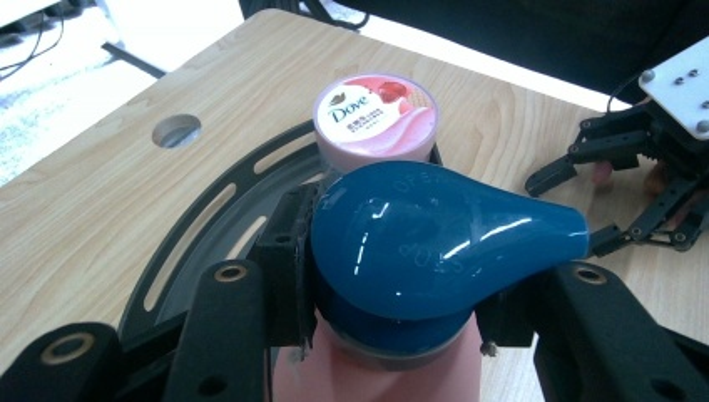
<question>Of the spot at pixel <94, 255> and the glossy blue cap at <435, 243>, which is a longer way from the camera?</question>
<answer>The spot at pixel <94, 255>.</answer>
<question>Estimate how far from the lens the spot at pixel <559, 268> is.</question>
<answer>2.9 inches.</answer>
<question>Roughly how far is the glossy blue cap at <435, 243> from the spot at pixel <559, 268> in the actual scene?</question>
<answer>1.0 inches.</answer>
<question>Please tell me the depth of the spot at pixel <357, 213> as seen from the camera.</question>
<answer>3.1 inches.</answer>
